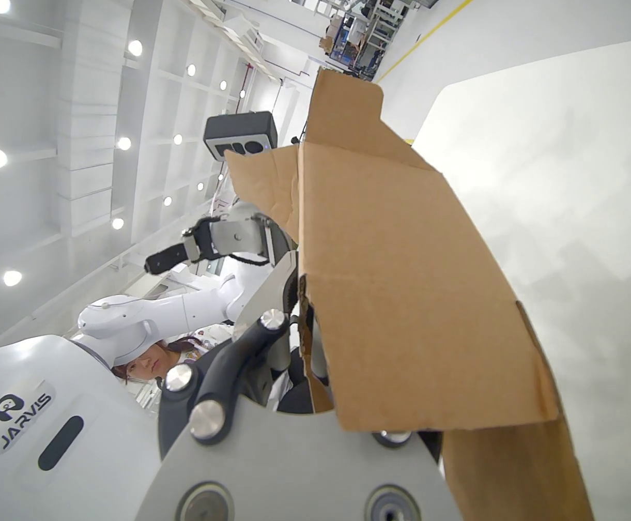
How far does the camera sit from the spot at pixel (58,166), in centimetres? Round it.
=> 328 cm
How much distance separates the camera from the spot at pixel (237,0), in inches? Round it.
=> 144 in
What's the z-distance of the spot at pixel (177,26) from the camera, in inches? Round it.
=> 141 in
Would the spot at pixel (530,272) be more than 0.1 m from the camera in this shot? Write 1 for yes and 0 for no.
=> 1
